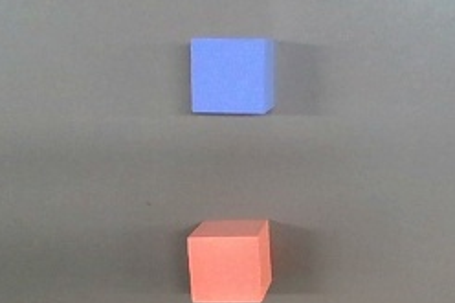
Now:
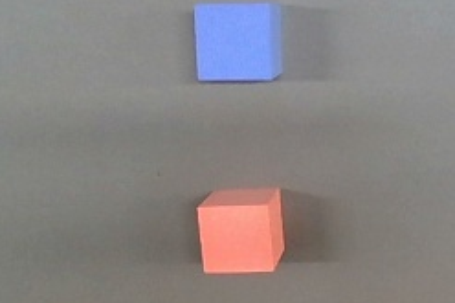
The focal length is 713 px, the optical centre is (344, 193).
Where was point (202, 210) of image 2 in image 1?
[192, 240]
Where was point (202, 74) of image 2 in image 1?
[196, 106]
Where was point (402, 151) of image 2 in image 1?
[391, 186]
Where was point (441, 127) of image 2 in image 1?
[429, 163]
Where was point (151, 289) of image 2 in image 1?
out of view
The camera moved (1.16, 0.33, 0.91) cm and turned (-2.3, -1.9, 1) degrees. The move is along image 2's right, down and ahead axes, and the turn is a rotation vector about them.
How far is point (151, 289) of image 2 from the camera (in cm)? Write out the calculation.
Match in image 1: out of view, so can't triangulate
Depth by eye ≈ 69.6 cm
